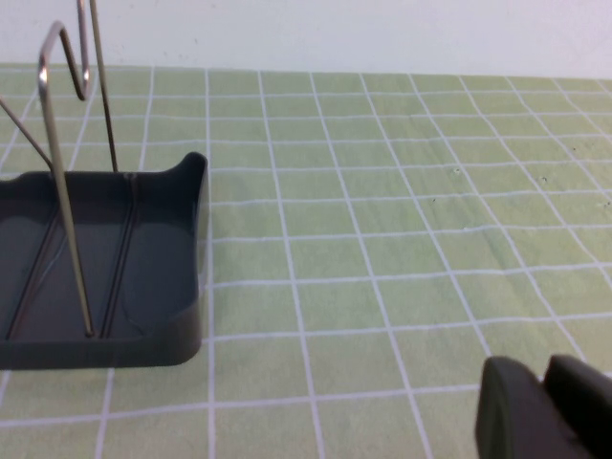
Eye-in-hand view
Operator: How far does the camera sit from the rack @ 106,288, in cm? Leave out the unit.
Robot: 36.1
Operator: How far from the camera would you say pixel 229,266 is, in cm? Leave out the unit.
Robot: 38.3
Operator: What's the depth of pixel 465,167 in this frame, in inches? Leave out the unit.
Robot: 19.7
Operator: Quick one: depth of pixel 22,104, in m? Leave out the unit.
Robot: 0.514
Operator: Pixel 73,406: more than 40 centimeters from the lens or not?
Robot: no
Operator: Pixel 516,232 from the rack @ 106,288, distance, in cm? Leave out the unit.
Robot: 29.4
